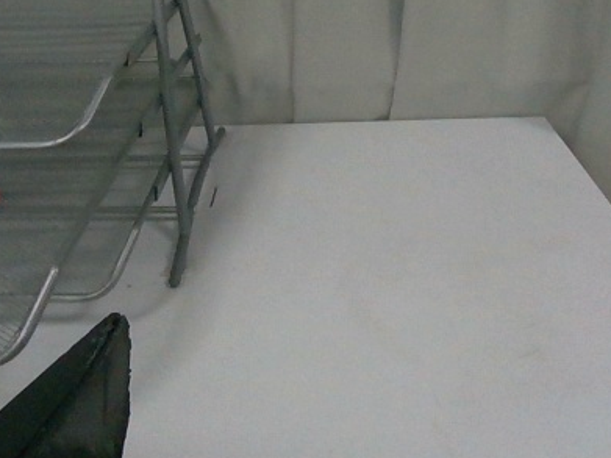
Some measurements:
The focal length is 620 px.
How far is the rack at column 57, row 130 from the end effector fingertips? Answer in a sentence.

The fingertips are 341 millimetres from the rack at column 57, row 130.

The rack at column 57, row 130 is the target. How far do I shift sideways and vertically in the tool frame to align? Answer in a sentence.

The sideways and vertical offset from the gripper's axis to the rack at column 57, row 130 is 168 millimetres left and 102 millimetres down.

